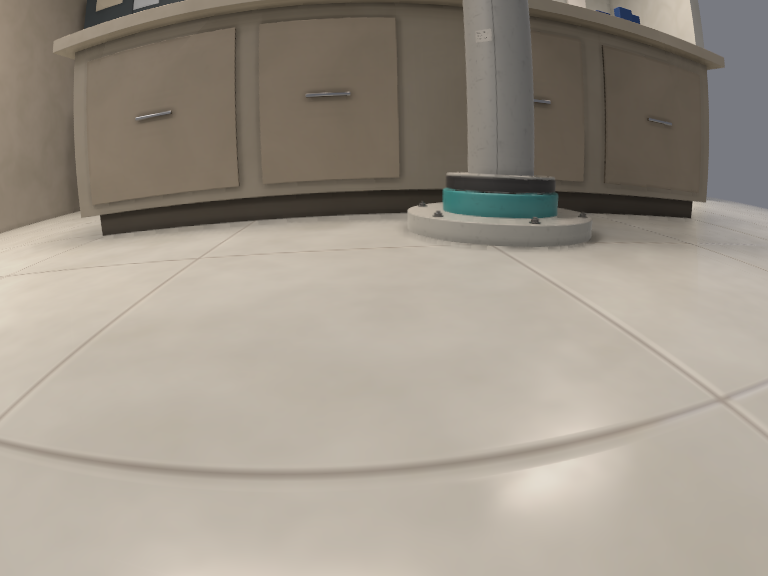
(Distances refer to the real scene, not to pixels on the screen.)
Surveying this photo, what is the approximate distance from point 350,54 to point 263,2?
335 mm

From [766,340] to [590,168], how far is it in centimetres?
114.5

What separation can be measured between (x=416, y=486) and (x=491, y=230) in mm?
652

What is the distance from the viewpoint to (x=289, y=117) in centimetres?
115.4

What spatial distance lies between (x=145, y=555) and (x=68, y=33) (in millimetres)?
4863

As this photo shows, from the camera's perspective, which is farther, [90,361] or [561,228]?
[561,228]

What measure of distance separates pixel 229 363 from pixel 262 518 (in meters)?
0.186

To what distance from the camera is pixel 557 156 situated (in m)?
1.262

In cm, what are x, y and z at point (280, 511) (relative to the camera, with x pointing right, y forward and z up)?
(-5.4, 18.0, -11.6)

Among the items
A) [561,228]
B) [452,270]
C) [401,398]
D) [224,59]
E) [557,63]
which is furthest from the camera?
[557,63]

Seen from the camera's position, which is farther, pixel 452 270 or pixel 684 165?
pixel 684 165

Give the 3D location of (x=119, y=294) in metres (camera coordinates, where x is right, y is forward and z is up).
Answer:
(-0.419, 0.537, -0.010)

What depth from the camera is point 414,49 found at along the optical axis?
112.6 cm

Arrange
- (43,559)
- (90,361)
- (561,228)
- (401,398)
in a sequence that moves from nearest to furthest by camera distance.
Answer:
(43,559) < (401,398) < (90,361) < (561,228)

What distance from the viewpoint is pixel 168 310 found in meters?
0.468

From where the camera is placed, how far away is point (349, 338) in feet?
1.267

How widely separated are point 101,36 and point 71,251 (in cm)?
74.7

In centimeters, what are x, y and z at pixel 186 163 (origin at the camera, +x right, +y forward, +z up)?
(-64.9, 116.0, 40.9)

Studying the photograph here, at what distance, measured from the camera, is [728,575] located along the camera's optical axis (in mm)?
102

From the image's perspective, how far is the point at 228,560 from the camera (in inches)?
5.76

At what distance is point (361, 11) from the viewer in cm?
107.1

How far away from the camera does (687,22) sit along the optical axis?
103.97 inches

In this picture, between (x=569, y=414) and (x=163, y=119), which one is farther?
(x=163, y=119)
